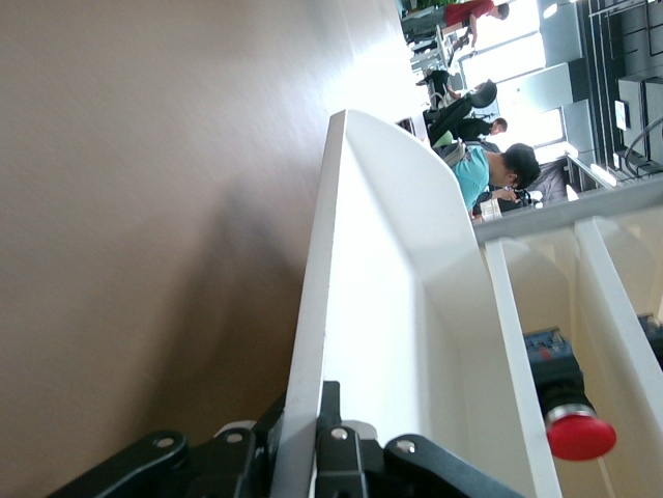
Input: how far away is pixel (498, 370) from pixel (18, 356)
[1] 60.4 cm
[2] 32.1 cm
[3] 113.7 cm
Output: 2
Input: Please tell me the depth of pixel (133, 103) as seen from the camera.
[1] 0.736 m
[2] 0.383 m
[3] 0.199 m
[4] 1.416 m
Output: 3
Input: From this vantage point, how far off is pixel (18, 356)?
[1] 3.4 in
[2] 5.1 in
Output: 2
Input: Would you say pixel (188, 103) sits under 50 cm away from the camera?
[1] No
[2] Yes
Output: 2
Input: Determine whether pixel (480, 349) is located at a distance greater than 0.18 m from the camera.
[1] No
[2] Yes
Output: 2
